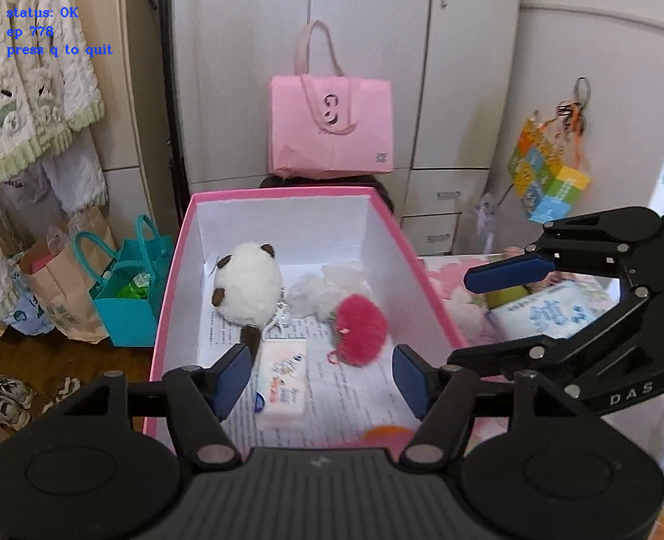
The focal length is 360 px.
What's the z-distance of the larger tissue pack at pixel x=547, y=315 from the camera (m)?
The z-distance from the camera to the larger tissue pack at pixel x=547, y=315 is 0.347 metres.

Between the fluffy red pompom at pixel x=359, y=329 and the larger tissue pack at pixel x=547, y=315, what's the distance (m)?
The vector from the fluffy red pompom at pixel x=359, y=329 to the larger tissue pack at pixel x=547, y=315 has a length of 0.221 metres.

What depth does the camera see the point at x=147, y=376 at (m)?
The z-distance from the camera to the point at x=147, y=376 is 0.982 metres.

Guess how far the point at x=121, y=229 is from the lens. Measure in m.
The distance from the camera to the point at x=121, y=229 is 1.075 metres.

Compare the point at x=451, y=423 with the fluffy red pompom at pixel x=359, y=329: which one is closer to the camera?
Between the point at x=451, y=423 and the fluffy red pompom at pixel x=359, y=329, the lens is nearest to the point at x=451, y=423.

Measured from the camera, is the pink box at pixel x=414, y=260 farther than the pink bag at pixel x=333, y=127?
No.

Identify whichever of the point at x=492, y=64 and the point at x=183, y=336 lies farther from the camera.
Of the point at x=492, y=64 and the point at x=183, y=336, the one with the larger depth is the point at x=492, y=64.

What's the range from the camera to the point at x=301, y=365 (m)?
The camera depth at the point at x=301, y=365 is 0.302 metres.

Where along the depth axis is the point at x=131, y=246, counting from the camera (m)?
By my estimate, the point at x=131, y=246 is 0.940 metres from the camera.

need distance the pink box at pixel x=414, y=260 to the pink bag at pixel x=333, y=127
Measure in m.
The direct distance between the pink box at pixel x=414, y=260 and the pink bag at pixel x=333, y=127 works out to 0.638 metres.

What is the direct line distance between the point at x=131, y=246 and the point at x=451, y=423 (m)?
Straight-line distance, the point at x=131, y=246 to the point at x=451, y=423: 1.074 metres.

